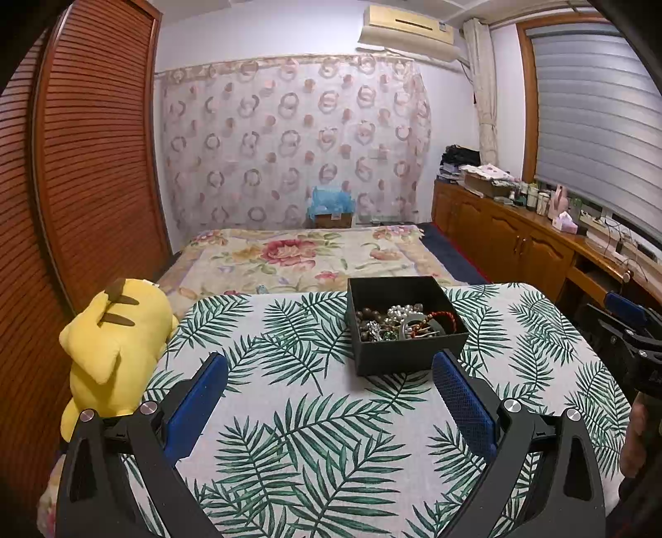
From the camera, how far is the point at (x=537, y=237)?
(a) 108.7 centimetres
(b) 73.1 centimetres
(a)
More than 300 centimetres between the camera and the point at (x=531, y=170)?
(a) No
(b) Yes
(a)
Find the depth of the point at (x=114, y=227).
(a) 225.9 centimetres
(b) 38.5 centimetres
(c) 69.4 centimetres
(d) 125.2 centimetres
(c)
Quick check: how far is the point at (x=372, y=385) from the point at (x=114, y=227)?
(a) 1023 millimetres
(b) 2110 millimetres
(a)
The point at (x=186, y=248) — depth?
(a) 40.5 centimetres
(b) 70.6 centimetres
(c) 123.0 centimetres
(c)
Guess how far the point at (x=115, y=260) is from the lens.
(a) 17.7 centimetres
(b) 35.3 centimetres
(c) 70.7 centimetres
(c)
